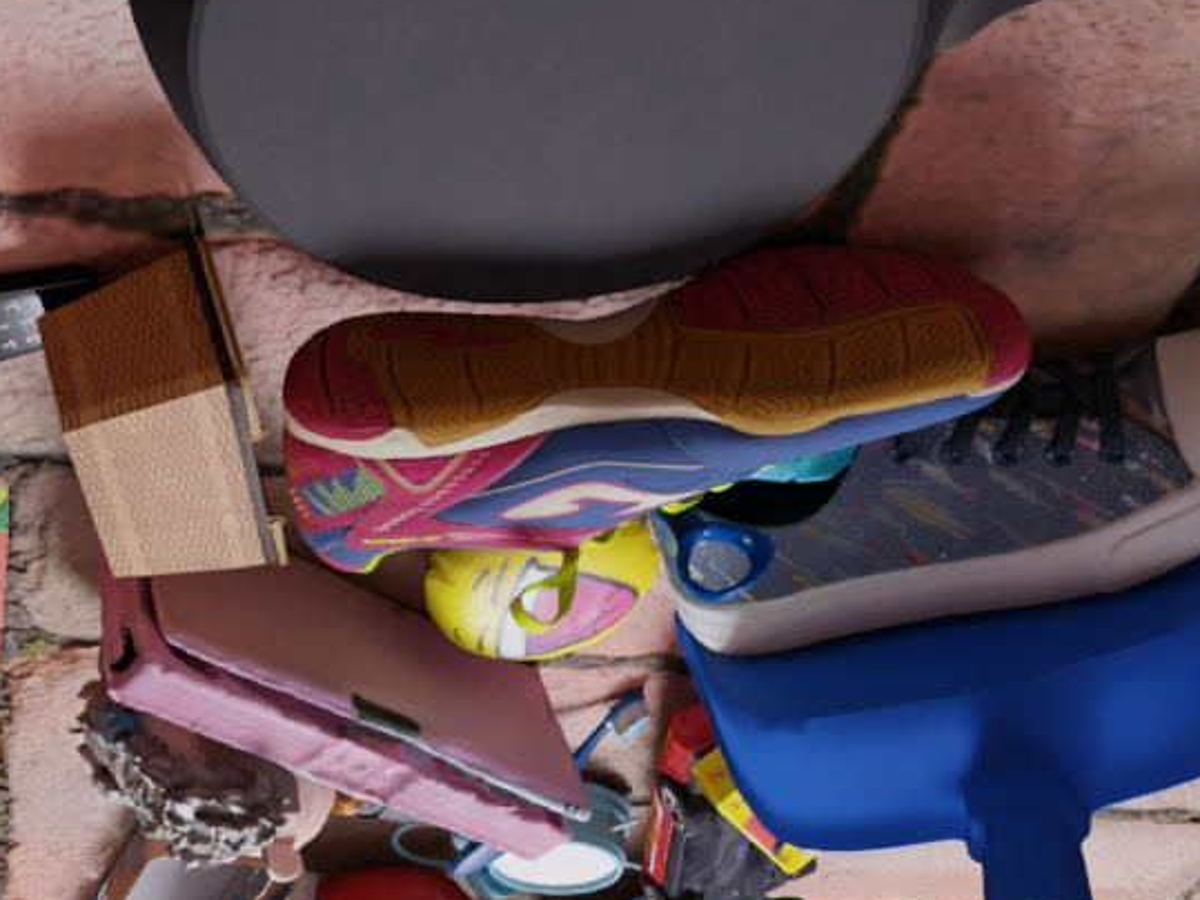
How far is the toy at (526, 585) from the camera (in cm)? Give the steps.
Endpoints: (425, 603), (660, 568)
Actual size ≈ 9.2 cm
Size in the image = √((660 - 425)² + (603 - 568)²) = 238 px
Focal length ≈ 2040 px
Depth = focal length · actual size / size in the image = 2040 · 9.2 / 238 = 78.9 cm
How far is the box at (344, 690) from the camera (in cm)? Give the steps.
Endpoints: (97, 583), (581, 779)
Actual size ≈ 20.7 cm
Size in the image = √((581 - 97)² + (779 - 583)²) = 522 px
Depth = focal length · actual size / size in the image = 2040 · 20.7 / 522 = 80.9 cm
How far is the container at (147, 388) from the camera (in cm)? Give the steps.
Endpoints: (126, 272), (203, 572)
Actual size ≈ 10.3 cm
Size in the image = √((203 - 126)² + (572 - 272)²) = 310 px
Depth = focal length · actual size / size in the image = 2040 · 10.3 / 310 = 67.8 cm
